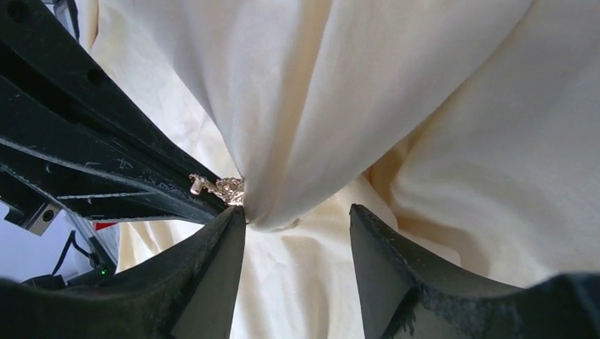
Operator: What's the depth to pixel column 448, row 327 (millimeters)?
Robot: 51 millimeters.
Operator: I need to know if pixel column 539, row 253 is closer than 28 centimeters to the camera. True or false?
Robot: True.
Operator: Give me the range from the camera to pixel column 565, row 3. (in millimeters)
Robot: 112 millimeters.
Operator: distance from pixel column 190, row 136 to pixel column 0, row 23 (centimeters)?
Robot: 18.1 centimeters.
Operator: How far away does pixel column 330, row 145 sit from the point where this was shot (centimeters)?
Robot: 14.1 centimeters.
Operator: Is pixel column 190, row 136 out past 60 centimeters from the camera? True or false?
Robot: False.
